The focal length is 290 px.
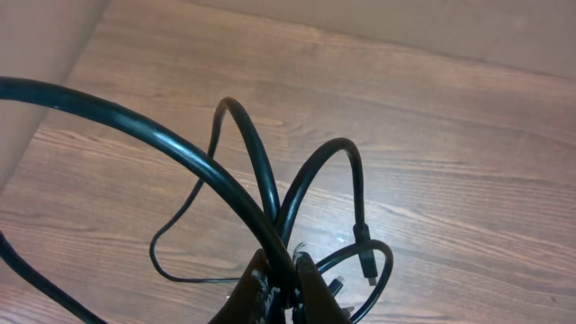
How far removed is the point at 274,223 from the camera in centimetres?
9.7

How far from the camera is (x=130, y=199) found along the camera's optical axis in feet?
1.754

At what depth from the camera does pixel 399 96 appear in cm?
62.1

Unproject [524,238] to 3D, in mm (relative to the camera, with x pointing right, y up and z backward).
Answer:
(430, -138, -528)

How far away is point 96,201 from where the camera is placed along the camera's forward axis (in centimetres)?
53.2

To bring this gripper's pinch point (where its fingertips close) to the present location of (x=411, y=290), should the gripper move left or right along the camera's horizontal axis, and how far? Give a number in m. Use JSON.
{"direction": "right", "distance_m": 0.210}

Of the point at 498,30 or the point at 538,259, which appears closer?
the point at 538,259

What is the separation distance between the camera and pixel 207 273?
0.497 metres

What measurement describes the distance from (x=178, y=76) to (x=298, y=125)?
280 mm

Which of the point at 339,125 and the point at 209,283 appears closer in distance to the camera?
the point at 209,283

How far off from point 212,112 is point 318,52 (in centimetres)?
26.9

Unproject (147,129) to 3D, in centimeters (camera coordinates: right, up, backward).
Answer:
(-3.5, 0.8, -7.3)

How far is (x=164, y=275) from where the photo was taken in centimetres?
49.1

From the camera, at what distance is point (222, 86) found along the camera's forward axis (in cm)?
61.8

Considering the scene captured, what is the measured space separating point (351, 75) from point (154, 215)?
1.598 feet

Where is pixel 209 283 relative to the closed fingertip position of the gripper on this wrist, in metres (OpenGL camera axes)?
(-0.134, -0.171, -0.396)

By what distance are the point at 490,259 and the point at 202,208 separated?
522mm

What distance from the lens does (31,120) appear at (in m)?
0.567

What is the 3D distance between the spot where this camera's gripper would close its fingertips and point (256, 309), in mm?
33

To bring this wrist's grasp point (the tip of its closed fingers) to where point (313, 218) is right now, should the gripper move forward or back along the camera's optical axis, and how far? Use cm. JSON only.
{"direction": "forward", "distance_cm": 43.6}

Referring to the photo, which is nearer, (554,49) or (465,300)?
(465,300)

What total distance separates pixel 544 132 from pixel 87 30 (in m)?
1.013

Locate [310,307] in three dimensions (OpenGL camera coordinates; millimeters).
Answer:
(4, -30, -61)

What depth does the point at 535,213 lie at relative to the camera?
0.544 m

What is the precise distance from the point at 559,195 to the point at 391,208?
332 mm
